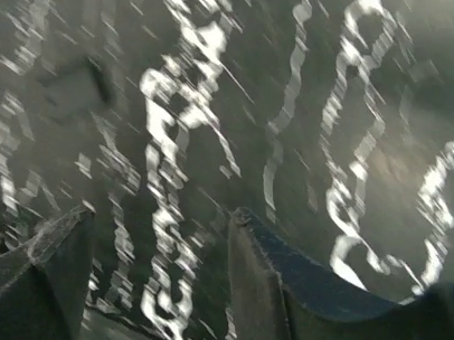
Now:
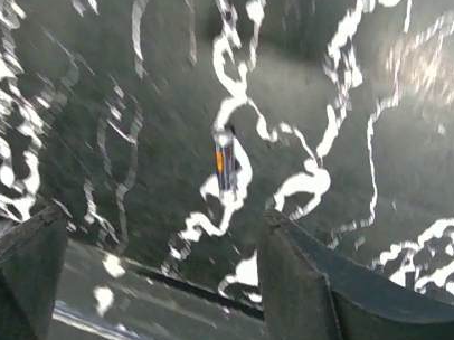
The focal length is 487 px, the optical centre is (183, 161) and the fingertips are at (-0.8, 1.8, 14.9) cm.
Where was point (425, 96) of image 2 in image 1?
out of view
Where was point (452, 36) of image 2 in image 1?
out of view
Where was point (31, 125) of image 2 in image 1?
[186, 260]
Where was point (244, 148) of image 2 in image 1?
[360, 278]
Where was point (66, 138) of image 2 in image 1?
[213, 270]
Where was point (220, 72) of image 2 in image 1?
[335, 216]
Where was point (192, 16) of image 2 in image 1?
[311, 176]
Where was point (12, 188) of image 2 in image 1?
[168, 311]
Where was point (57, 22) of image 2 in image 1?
[210, 183]
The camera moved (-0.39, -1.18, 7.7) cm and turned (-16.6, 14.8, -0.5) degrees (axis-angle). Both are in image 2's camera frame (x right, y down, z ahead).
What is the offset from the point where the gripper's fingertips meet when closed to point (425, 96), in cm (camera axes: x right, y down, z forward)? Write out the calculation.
In image 1: out of view, so can't triangulate
Depth ~ 21.5 cm
Right of the camera = (x - centre x) * depth / focal length = (425 - 183) * 21.5 / 487 = 10.7 cm
Down from the camera = (y - centre y) * depth / focal length = (96 - 161) * 21.5 / 487 = -2.9 cm
Offset = (right, down, depth) - fingertips = (10.7, -2.9, 21.5) - (-0.8, 1.8, 14.9) = (11.5, -4.7, 6.6) cm
Between the fingers? no
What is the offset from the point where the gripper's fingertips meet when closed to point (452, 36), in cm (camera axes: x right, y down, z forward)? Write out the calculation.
In image 1: out of view, so can't triangulate
Depth ~ 20.0 cm
Right of the camera ~ 11.2 cm
Down from the camera ~ -5.2 cm
Offset = (right, down, depth) - fingertips = (11.2, -5.2, 20.0) - (-0.8, 1.8, 14.9) = (12.0, -7.0, 5.1) cm
Between the fingers? no
